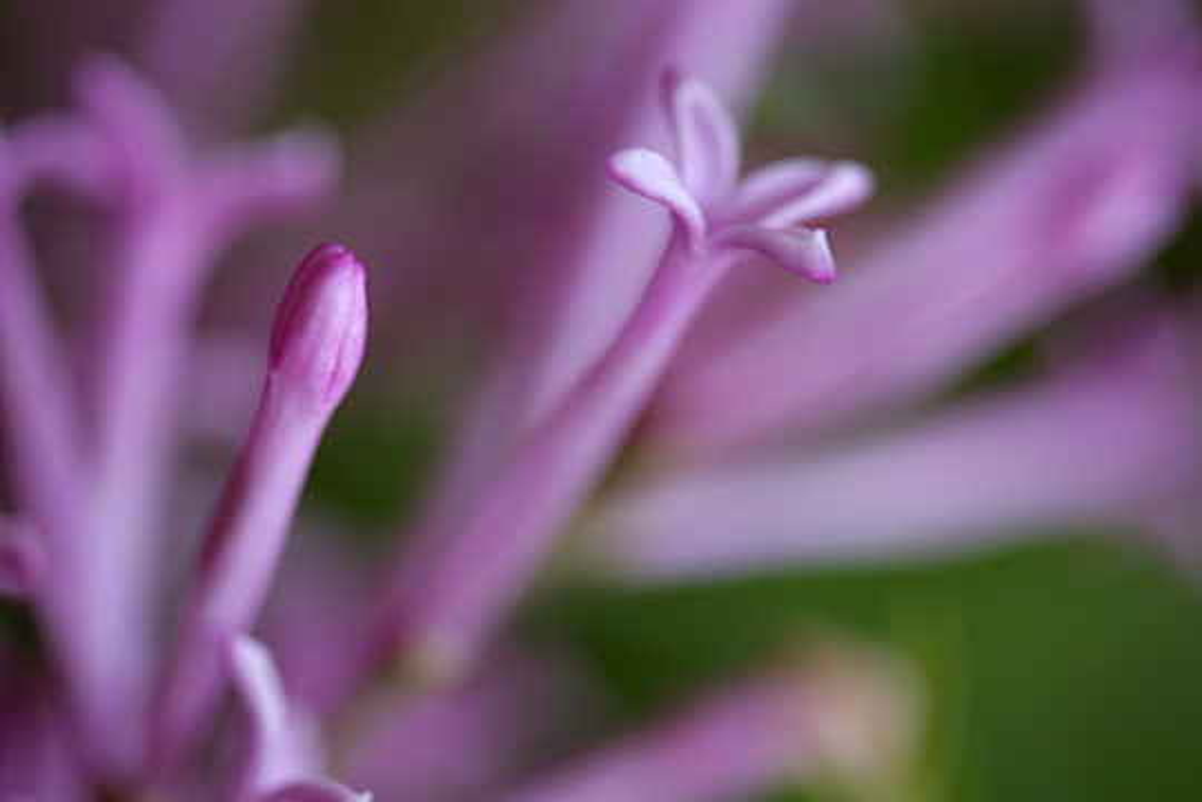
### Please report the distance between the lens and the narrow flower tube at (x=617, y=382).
roughly 5.4 centimeters

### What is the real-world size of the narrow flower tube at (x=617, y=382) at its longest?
roughly 1.4 centimeters

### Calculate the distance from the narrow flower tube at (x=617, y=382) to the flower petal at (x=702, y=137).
roughly 0.7 centimeters

